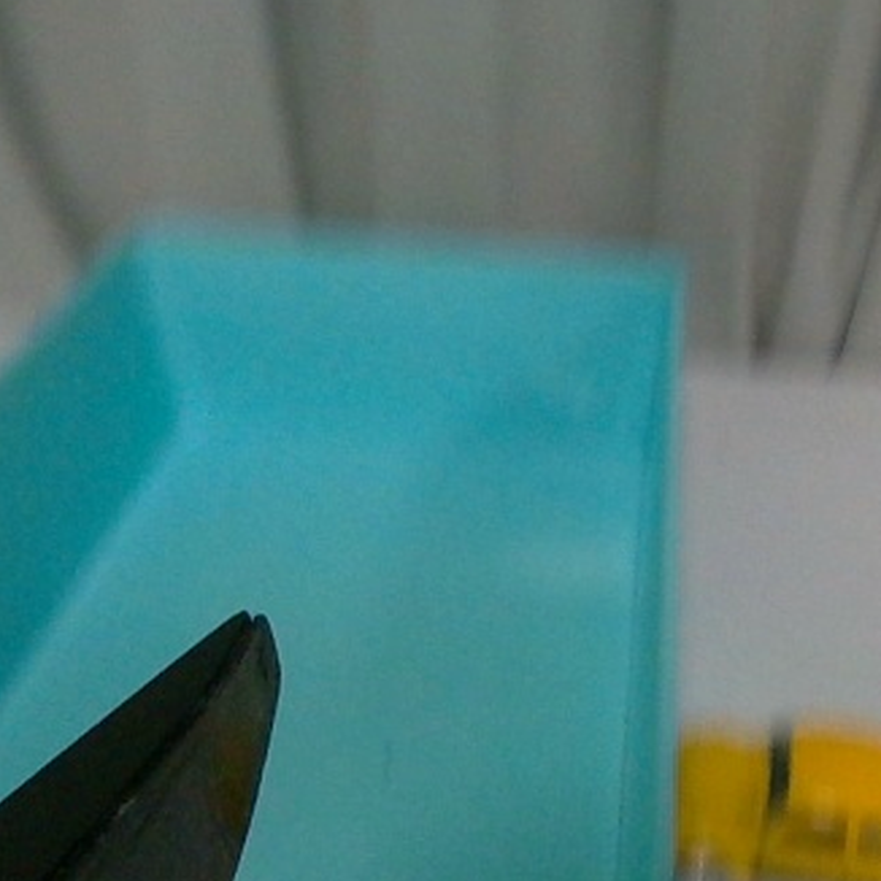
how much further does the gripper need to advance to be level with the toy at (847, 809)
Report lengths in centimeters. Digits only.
13.5
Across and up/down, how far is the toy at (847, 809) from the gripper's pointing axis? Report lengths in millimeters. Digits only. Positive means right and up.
+65, -194
